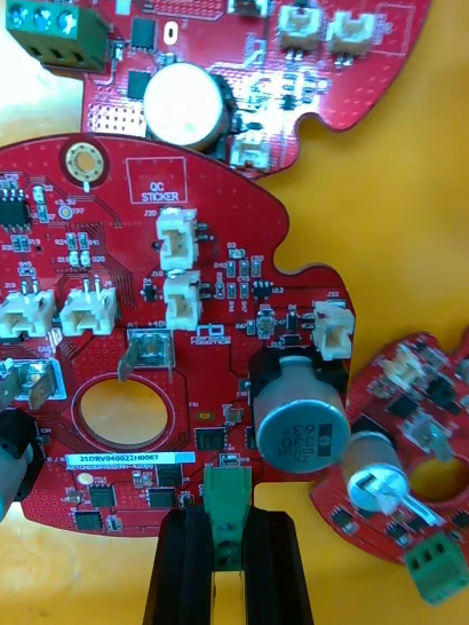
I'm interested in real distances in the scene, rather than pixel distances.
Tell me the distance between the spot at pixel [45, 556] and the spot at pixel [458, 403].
~13.6 cm.
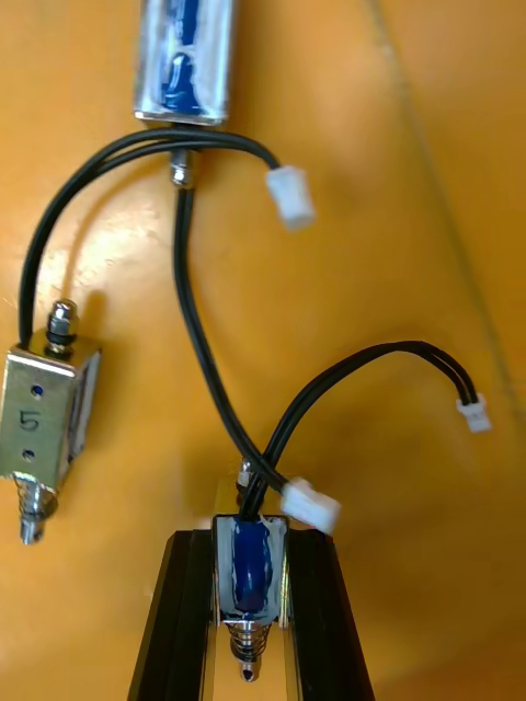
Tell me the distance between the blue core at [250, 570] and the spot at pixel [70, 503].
~5.1 cm.
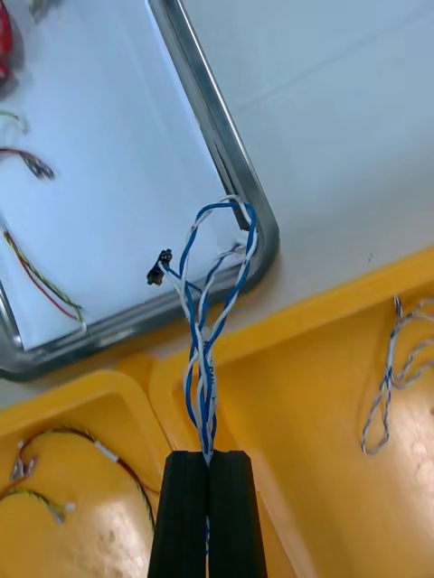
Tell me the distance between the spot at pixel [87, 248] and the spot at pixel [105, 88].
~12.6 cm.
